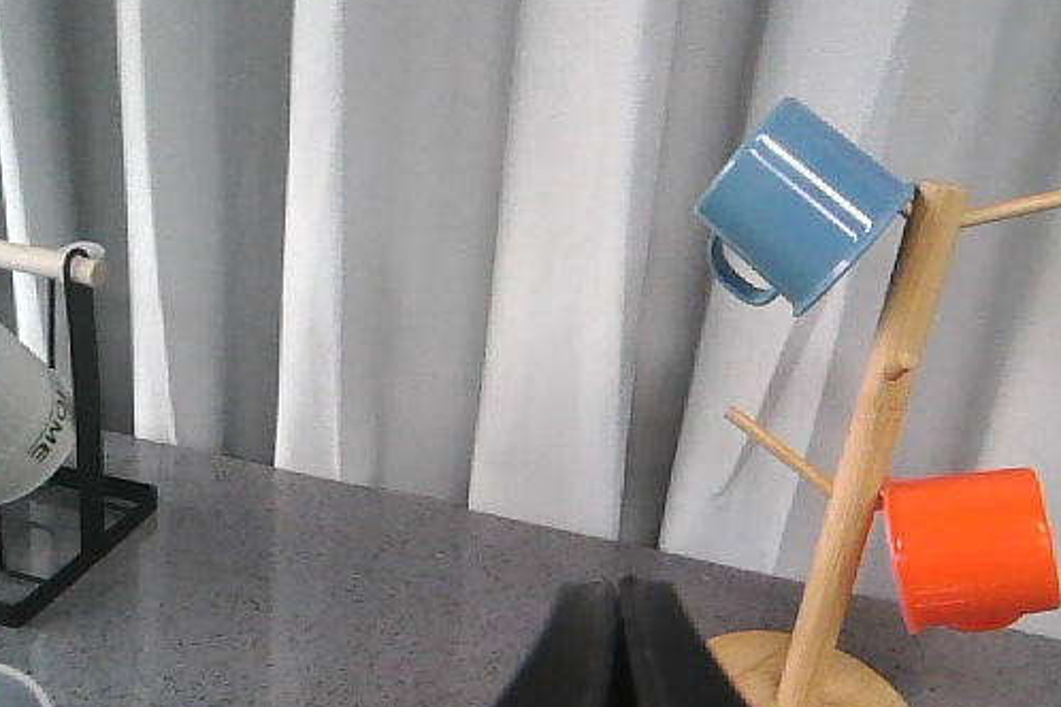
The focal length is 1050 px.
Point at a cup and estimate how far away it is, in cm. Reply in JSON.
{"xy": [797, 201], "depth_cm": 43.0}
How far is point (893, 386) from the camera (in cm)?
46.8
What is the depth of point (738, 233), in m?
0.450
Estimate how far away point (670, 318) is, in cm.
66.4
